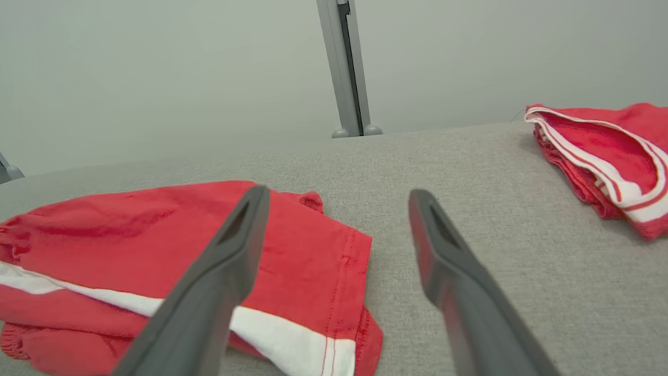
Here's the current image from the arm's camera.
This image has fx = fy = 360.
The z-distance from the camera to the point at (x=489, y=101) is 68.4 cm.
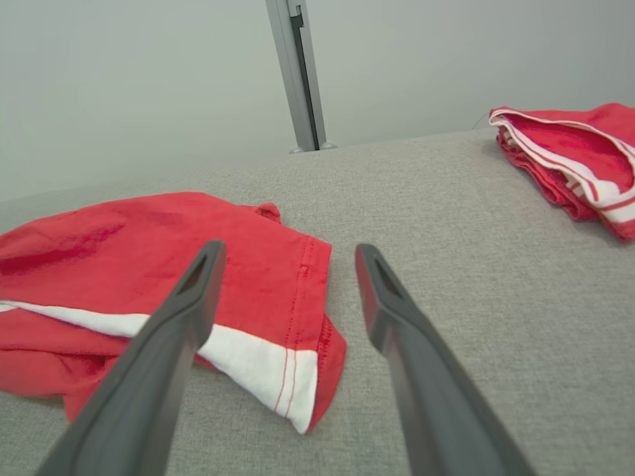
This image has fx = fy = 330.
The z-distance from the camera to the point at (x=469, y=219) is 26.4 cm.
